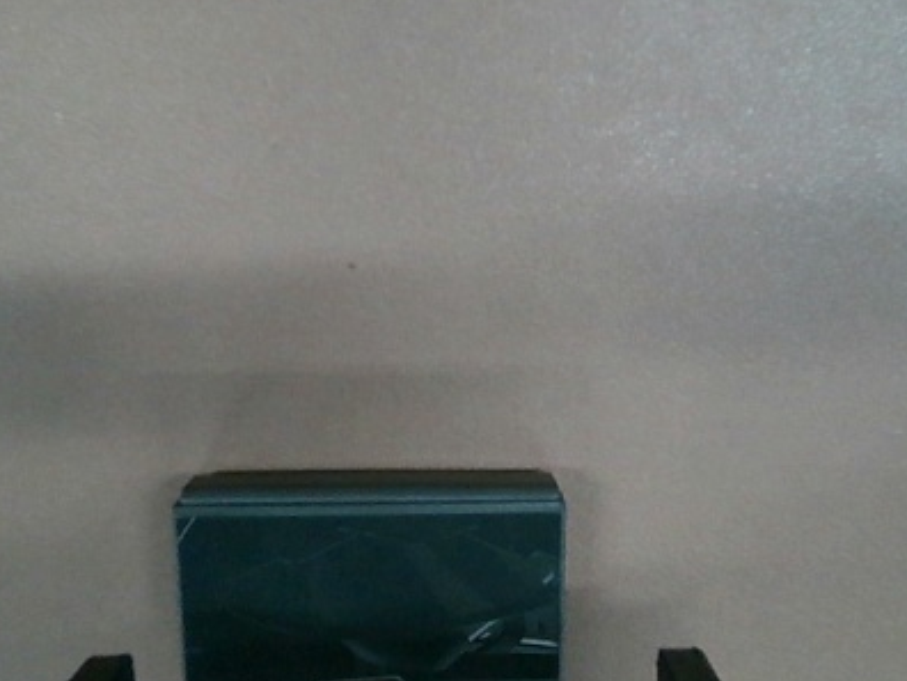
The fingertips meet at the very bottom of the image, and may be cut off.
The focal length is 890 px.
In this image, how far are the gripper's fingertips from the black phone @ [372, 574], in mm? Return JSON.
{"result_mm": 20}
